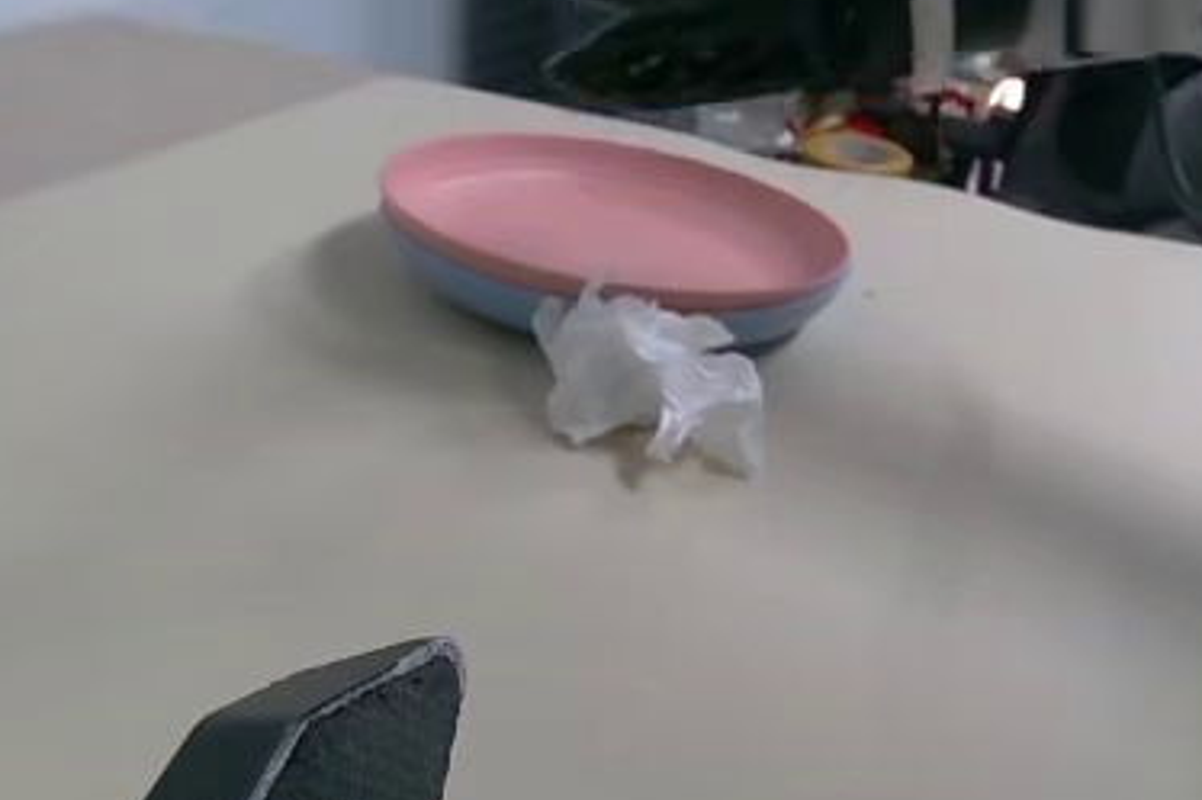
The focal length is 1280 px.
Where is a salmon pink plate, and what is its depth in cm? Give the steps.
Pixel: (679, 252)
Endpoints: (384, 191), (846, 252)
Size in the image = sqrt((846 - 384)^2 + (252 - 191)^2) = 466 px
True size: about 18.8 cm
Depth = focal length * true size / size in the image = 1280 * 18.8 / 466 = 51.6 cm
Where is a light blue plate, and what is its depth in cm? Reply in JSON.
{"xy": [480, 293], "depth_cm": 45.3}
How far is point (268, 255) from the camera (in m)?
0.499
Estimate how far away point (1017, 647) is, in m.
0.346
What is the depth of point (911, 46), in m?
0.368
